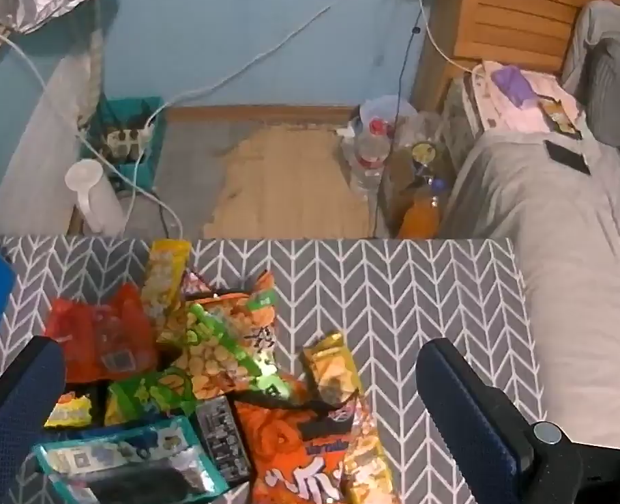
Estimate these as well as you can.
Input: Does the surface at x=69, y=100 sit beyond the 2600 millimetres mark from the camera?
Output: Nope.
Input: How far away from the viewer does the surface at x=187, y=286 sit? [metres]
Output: Approximately 0.385 metres.
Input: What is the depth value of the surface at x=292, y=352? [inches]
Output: Approximately 16.4 inches.
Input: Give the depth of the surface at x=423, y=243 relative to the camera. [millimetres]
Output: Approximately 491 millimetres.
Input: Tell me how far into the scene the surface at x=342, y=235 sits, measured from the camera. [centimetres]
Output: Approximately 129.9 centimetres.
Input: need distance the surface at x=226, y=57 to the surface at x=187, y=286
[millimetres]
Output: Approximately 1157 millimetres.
